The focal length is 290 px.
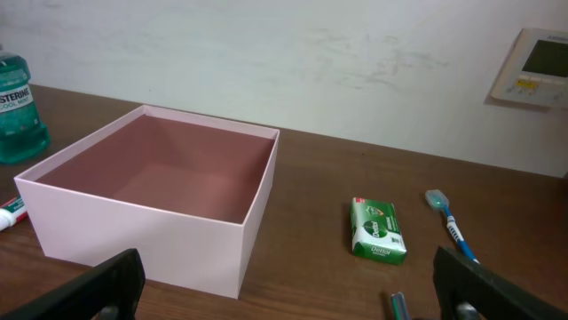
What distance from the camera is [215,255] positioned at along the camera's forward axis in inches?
9.20

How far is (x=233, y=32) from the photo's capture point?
1.806 ft

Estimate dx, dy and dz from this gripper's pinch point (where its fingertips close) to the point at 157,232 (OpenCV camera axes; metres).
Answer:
(-0.099, 0.024, 0.135)

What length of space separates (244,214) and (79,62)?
53.8 cm

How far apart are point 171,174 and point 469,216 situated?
1.477ft

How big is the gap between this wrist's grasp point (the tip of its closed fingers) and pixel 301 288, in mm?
212

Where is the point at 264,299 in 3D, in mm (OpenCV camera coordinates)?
(-16, 131, 268)

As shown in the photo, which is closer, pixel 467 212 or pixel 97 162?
pixel 97 162

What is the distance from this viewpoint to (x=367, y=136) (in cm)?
62.0

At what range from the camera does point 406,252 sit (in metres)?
0.35

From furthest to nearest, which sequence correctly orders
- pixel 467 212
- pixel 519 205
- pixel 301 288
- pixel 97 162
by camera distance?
pixel 519 205, pixel 467 212, pixel 97 162, pixel 301 288

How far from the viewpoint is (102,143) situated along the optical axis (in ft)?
1.04

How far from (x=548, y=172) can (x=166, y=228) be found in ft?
2.53

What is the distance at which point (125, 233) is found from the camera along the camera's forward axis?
0.24 metres

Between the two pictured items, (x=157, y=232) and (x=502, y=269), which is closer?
(x=157, y=232)

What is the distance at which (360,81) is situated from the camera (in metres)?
0.57

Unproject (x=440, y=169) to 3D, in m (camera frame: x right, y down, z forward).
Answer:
(0.313, 0.020, 0.563)

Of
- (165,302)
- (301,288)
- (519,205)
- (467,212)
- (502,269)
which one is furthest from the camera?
(519,205)

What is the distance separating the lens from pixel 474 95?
554 millimetres

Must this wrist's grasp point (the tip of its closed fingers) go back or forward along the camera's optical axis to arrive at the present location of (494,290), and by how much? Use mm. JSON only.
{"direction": "back", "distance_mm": 28}

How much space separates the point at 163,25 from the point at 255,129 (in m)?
0.34

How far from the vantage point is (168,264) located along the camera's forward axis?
24.9 cm

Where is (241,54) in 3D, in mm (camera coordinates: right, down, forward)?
(-78, -206, 569)

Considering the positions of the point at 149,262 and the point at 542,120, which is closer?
the point at 149,262

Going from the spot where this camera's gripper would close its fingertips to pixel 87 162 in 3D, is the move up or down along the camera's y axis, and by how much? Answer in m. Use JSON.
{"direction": "up", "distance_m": 0.031}

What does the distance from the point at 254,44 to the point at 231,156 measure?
10.40 inches

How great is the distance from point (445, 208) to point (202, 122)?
0.37m
